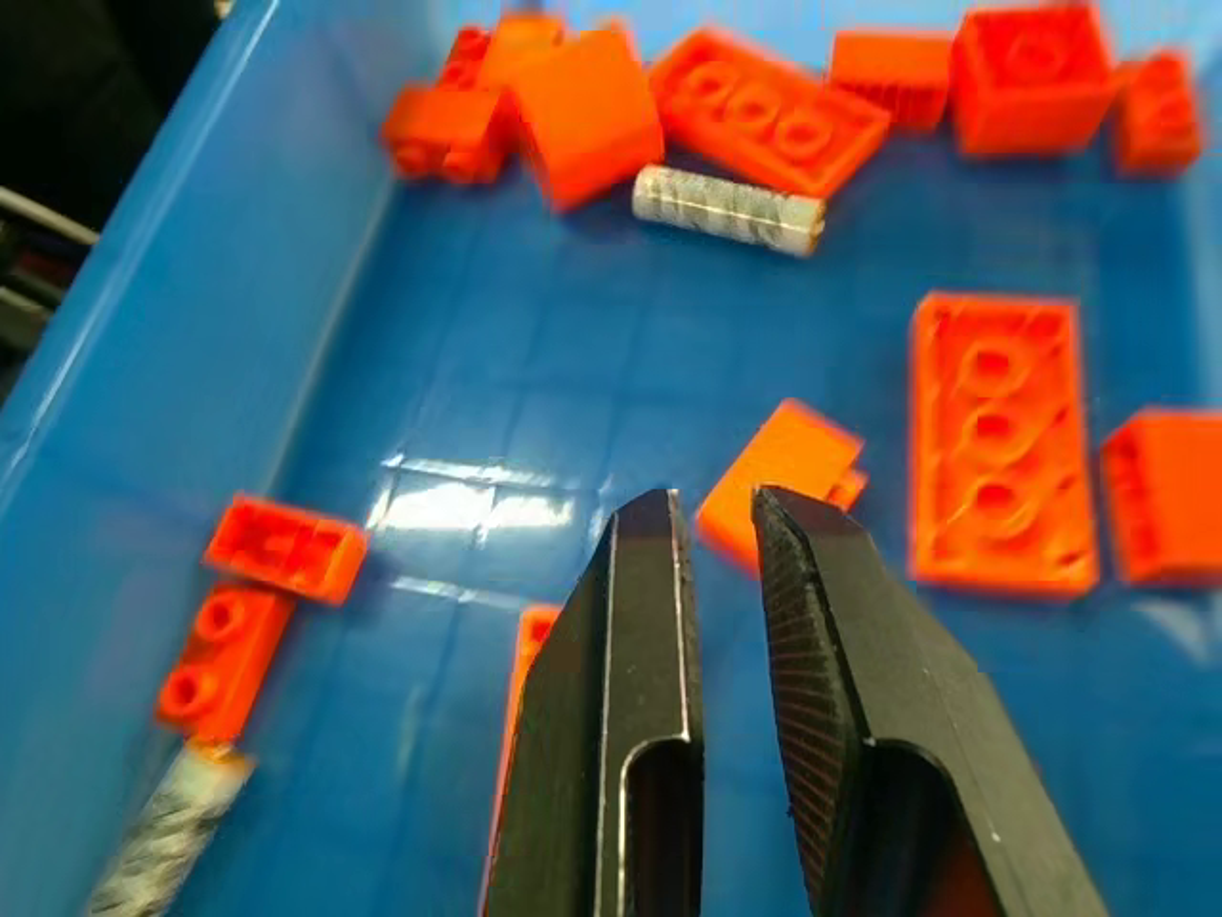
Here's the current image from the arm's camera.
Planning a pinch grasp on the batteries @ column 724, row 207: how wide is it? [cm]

roughly 1.4 cm

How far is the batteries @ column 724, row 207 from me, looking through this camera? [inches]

roughly 7.8 in

